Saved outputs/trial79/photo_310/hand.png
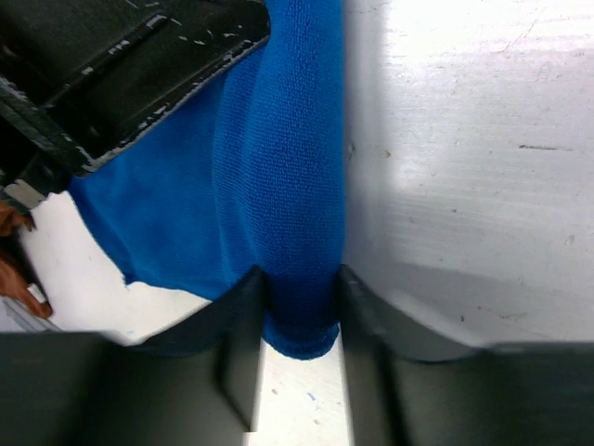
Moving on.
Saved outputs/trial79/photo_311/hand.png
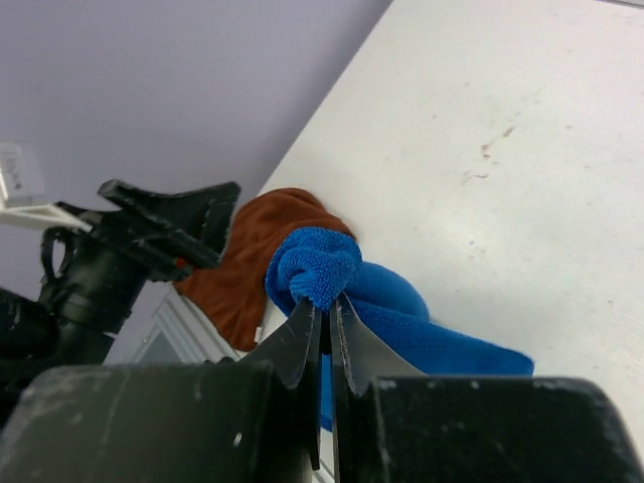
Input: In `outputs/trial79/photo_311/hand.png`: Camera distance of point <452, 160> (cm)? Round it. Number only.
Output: 55
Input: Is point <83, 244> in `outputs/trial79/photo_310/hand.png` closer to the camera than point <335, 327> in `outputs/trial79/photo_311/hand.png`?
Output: no
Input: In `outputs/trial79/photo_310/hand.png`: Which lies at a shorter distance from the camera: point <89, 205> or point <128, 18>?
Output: point <128, 18>
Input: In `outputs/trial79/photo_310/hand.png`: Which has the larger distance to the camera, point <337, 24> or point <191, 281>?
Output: point <191, 281>
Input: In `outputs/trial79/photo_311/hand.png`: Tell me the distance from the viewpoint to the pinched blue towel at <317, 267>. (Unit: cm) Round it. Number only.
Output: 13
